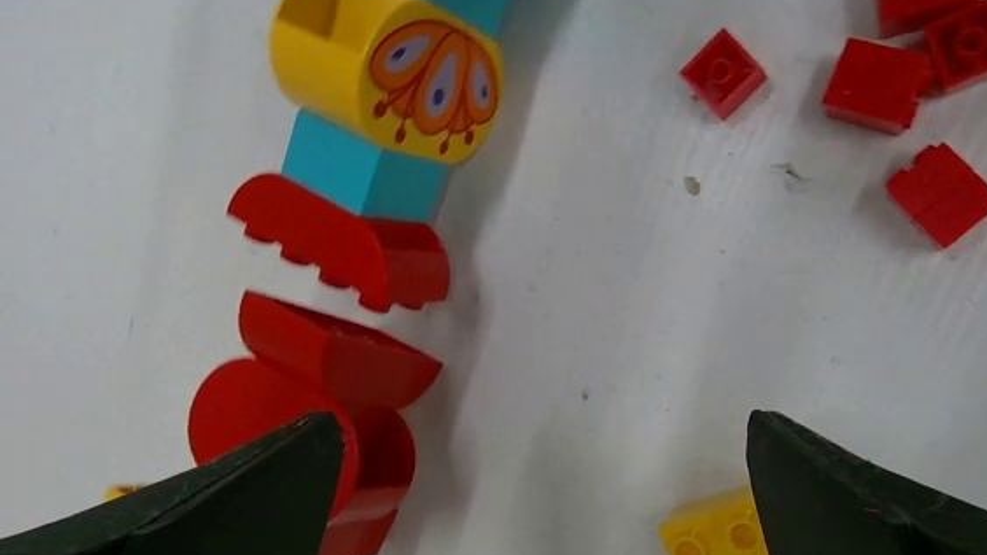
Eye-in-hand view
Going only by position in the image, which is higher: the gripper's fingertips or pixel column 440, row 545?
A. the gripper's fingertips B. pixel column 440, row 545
A
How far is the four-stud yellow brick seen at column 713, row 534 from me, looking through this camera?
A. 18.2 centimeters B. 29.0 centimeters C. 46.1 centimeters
A
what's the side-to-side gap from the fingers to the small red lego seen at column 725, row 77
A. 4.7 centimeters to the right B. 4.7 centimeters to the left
A
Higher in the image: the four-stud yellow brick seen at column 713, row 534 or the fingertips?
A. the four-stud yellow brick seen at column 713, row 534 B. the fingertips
B
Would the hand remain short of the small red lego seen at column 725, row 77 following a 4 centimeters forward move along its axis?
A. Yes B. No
A
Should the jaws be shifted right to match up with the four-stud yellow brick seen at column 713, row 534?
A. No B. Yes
B
